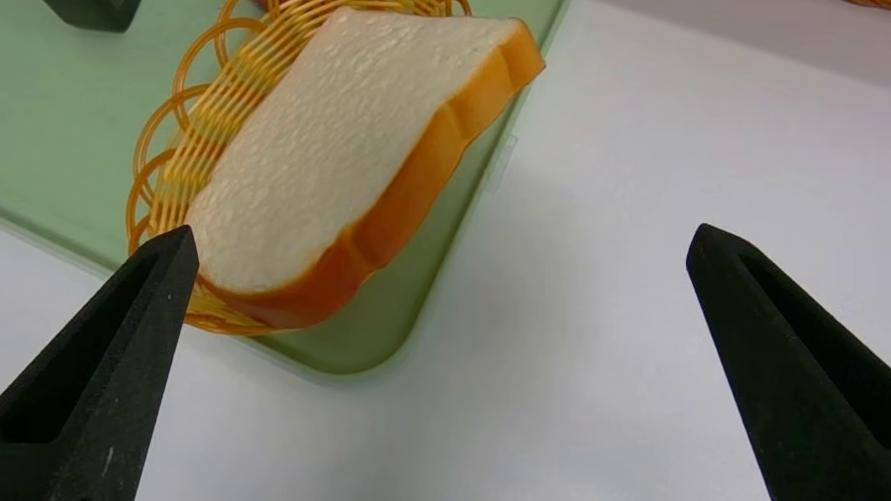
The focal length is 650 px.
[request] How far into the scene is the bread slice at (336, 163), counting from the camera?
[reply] 23 centimetres
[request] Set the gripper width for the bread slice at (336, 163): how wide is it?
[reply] 13 centimetres
